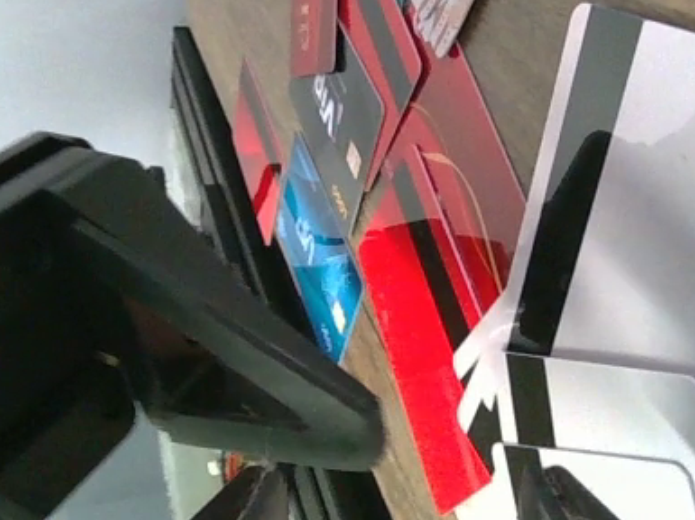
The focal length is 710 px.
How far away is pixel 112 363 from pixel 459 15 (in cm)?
11.1

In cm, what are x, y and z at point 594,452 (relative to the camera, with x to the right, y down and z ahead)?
(4.4, 3.4, 12.2)

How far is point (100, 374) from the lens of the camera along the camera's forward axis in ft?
0.536

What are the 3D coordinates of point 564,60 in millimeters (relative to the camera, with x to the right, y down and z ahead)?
(39, -36, 125)

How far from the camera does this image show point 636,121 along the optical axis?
0.359 feet

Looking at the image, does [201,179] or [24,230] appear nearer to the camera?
[24,230]

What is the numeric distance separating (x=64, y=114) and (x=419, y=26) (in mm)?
509

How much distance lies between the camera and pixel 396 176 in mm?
198

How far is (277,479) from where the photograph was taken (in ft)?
0.314

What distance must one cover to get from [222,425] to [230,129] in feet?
1.131

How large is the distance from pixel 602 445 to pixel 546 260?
0.035 m

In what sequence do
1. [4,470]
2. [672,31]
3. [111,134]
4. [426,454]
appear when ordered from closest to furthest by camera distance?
[672,31] → [4,470] → [426,454] → [111,134]

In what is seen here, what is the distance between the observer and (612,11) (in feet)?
0.371

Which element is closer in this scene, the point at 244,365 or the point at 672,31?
the point at 672,31

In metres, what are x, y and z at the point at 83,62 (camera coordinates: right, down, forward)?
(-0.215, -0.162, 0.586)

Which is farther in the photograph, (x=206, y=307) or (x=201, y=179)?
(x=201, y=179)

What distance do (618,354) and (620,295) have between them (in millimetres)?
10

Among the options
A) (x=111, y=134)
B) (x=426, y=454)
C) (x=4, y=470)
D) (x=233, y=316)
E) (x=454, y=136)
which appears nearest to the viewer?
(x=233, y=316)

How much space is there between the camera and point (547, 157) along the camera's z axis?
0.131 metres

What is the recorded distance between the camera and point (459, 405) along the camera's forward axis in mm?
170

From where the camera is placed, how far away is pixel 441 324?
0.584ft

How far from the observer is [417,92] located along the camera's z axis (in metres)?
0.182
